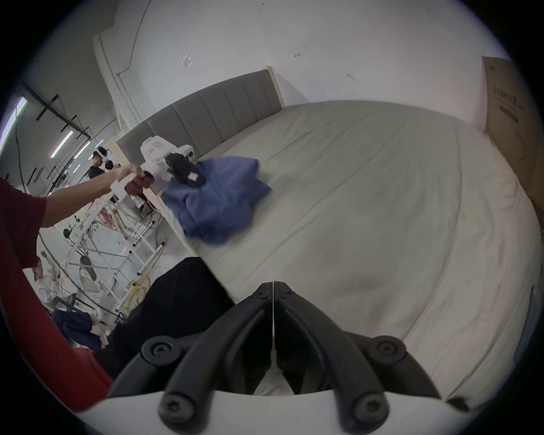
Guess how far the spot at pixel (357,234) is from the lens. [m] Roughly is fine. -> 0.21 meters
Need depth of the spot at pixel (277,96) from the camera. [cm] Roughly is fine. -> 102 centimeters
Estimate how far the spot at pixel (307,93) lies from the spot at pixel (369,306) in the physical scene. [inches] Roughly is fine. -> 51 inches
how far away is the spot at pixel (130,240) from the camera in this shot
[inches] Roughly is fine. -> 57 inches
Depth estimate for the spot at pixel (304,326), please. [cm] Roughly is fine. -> 6 centimeters
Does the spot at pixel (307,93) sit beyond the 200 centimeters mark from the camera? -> no
